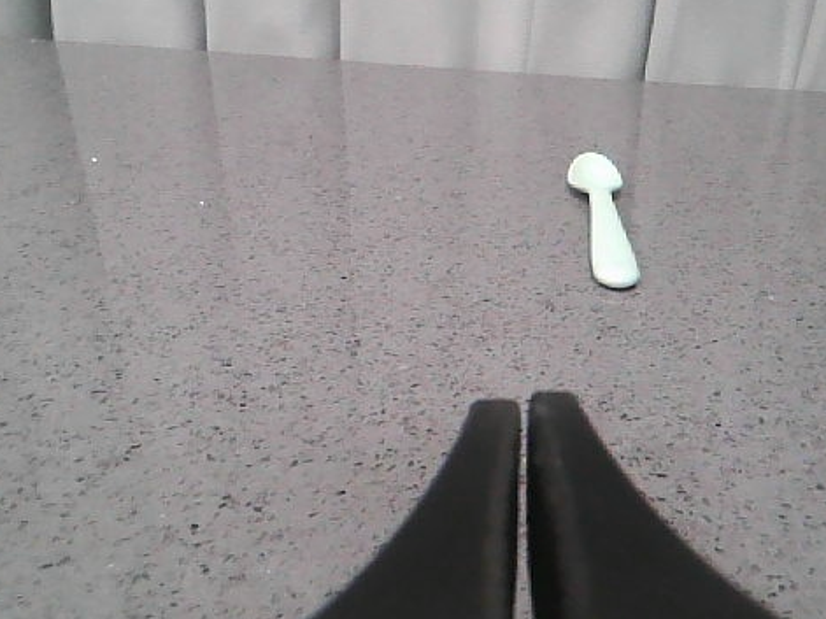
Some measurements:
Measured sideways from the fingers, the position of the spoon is 5 centimetres to the right.
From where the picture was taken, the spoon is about 51 centimetres away.
